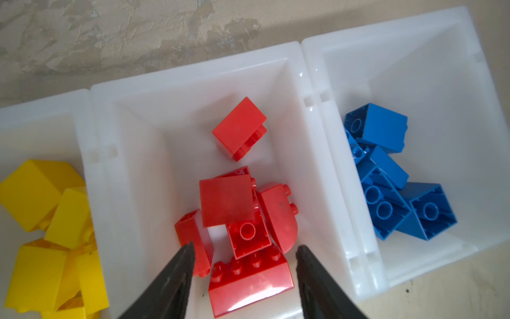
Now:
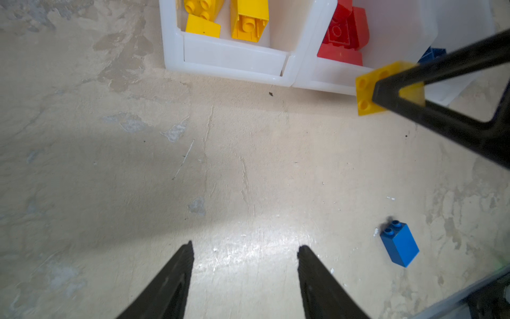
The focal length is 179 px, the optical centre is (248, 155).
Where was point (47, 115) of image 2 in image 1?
out of view
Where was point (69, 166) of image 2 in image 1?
out of view
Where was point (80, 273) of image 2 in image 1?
out of view
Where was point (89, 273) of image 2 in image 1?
out of view
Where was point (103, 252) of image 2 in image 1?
out of view
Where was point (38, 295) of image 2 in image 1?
out of view
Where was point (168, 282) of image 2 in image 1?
on the gripper
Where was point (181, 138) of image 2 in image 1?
out of view
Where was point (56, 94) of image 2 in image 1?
out of view
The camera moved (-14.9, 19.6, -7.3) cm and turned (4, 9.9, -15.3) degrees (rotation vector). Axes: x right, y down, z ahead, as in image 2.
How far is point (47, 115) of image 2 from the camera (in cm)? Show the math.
Same point in image 1: out of view, so can't triangulate
Depth by eye ≈ 14.4 cm
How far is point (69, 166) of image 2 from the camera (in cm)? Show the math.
Same point in image 1: out of view, so can't triangulate
Depth by eye ≈ 14.5 cm
